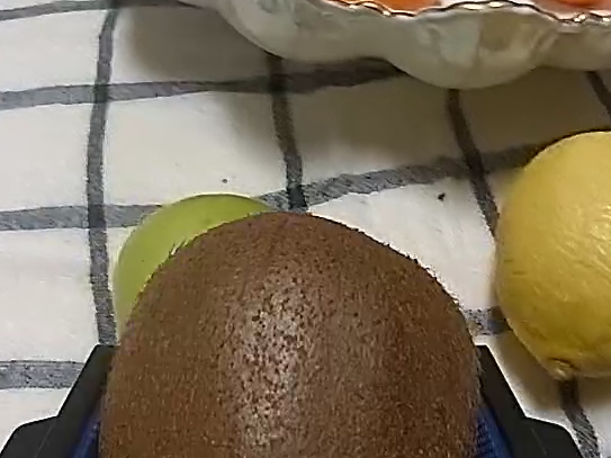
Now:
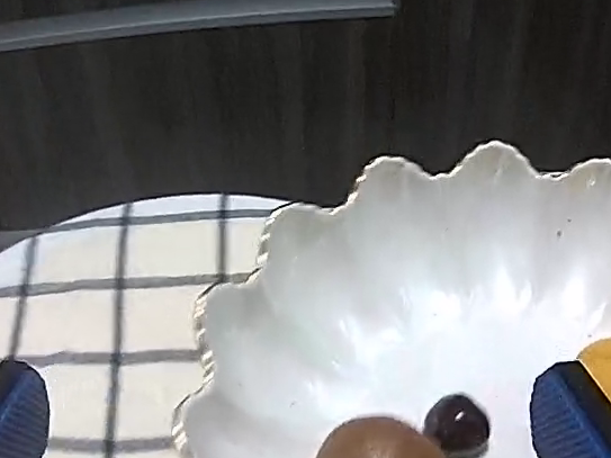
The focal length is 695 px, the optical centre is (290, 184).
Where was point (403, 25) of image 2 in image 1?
out of view
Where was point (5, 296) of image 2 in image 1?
out of view
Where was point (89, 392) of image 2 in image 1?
out of view
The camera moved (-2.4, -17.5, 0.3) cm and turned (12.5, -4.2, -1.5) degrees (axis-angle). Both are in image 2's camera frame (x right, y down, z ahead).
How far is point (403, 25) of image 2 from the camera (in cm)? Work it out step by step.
Match in image 1: out of view, so can't triangulate
Depth ~ 83.0 cm
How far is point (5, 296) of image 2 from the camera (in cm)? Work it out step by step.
Match in image 1: out of view, so can't triangulate
Depth ~ 39.6 cm
